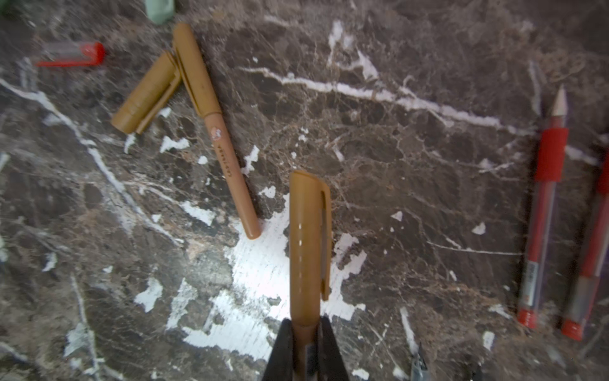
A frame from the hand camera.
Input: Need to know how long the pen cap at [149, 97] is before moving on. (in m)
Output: 0.056 m
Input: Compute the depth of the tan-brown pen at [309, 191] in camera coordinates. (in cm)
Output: 8.2 cm
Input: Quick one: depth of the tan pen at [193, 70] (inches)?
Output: 5.4 in
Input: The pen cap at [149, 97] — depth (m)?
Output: 0.141 m
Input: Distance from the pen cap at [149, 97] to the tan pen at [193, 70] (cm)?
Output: 3.5 cm
